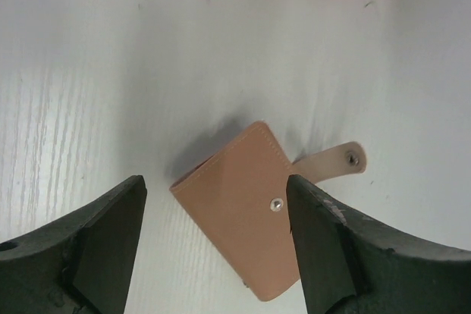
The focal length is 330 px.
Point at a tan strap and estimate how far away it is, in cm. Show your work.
Location: (338, 161)
Edges: (326, 149), (333, 176)
Span in the image = √((333 − 326)² + (176 − 149)²) = 28 px
Physical span ≈ 2.0 cm
Depth = focal length × physical span ÷ span in the image = 330 × 2.0 ÷ 28 = 23.6 cm
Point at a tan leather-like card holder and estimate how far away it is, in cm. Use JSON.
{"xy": [229, 193], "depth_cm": 20.4}
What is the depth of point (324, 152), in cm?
23.8
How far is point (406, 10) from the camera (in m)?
0.252
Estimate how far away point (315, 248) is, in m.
0.106
